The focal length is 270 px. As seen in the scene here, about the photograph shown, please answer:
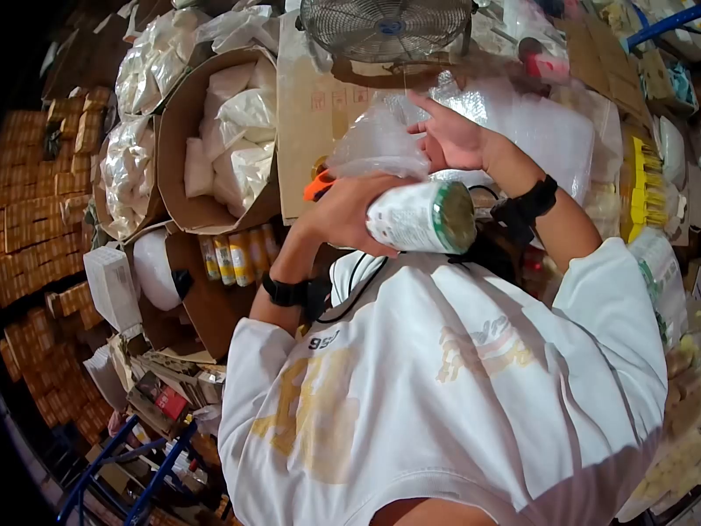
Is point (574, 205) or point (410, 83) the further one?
point (410, 83)

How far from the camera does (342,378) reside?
25.7cm

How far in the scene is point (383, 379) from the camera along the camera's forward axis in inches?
9.58

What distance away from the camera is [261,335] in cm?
35.1

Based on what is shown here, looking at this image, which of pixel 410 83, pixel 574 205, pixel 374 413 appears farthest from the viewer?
pixel 410 83

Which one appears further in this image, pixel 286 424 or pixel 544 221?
pixel 544 221

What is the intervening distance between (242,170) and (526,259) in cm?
139.4

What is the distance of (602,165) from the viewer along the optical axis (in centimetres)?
53.5

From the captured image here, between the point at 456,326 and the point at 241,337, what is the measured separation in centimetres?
28.4

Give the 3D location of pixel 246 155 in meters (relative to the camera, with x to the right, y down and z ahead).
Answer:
(-0.498, -0.498, 1.130)

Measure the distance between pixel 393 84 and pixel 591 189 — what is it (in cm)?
72.3

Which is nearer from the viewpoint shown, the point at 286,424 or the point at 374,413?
the point at 374,413

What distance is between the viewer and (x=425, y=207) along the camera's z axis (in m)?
0.274

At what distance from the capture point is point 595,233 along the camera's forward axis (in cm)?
25.6

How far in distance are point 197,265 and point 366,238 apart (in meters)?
1.091

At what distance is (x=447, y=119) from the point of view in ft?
0.985

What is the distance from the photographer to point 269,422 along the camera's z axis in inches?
8.79

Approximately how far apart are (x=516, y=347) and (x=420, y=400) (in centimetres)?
10.3

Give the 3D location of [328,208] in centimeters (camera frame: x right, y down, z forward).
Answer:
(-2.9, -7.1, 34.6)

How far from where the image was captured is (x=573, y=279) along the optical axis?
0.276 meters

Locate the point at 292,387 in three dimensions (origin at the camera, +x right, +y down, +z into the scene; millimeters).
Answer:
(-71, 141, 283)

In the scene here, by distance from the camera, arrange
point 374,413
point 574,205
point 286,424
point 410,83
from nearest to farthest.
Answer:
1. point 374,413
2. point 286,424
3. point 574,205
4. point 410,83

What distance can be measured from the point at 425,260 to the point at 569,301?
239 millimetres
